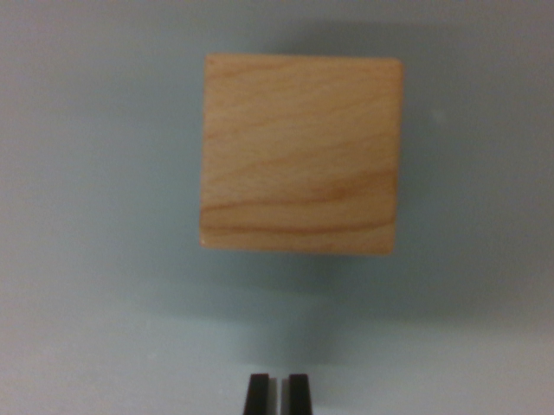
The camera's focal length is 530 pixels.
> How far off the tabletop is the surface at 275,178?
4.3 centimeters.
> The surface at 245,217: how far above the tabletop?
4.2 centimeters.
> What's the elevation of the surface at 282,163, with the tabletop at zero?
4.3 centimeters.
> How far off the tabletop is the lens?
16.0 centimeters.
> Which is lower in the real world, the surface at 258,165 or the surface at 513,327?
The surface at 513,327.
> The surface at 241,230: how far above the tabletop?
4.2 centimeters.
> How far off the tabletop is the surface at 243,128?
4.3 centimeters.
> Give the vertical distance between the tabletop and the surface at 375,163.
4.3 centimeters.
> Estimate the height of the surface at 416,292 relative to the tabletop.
0.0 centimeters.
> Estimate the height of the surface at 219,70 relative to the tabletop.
4.3 centimeters.
